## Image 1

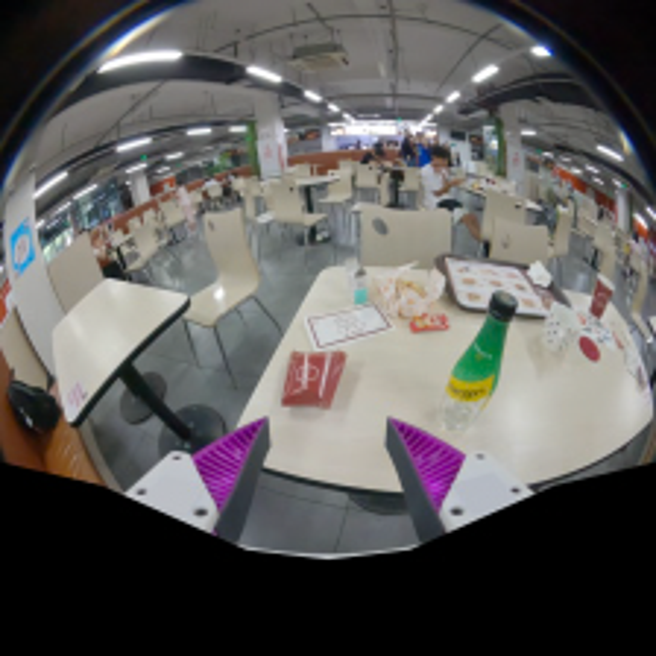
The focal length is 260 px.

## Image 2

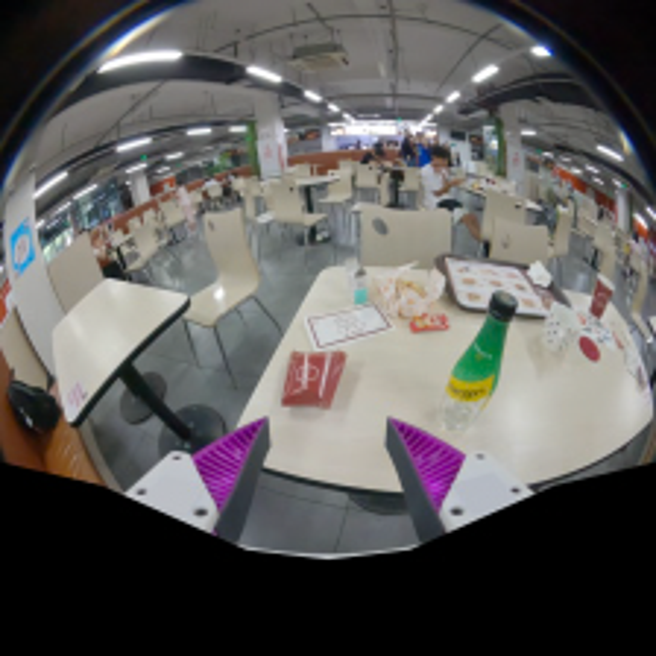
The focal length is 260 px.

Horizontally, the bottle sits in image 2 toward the right.
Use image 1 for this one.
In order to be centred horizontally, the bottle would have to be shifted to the left.
